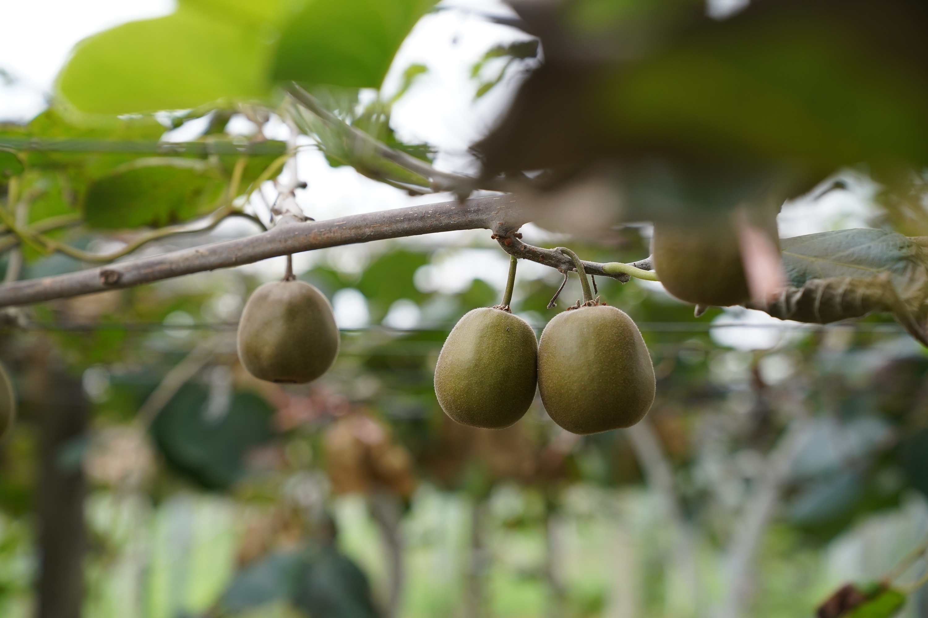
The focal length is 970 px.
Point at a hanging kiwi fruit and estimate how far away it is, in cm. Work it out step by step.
Location: (594, 366)
Edge pixels: (572, 251), (607, 429)
Size in the image = sqrt((607 - 572)**2 + (429 - 251)**2) = 181 px
True size ~ 8.3 cm
Depth = focal length * true size / size in the image = 970 * 8.3 / 181 = 44.5 cm
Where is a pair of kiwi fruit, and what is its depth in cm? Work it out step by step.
Location: (557, 365)
Edge pixels: (436, 369), (653, 369)
Size in the image = 653 - 436 = 217 px
True size ~ 10.2 cm
Depth = focal length * true size / size in the image = 970 * 10.2 / 217 = 45.6 cm
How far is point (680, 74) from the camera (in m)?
0.195
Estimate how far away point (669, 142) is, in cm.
20.2
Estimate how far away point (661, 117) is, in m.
0.198
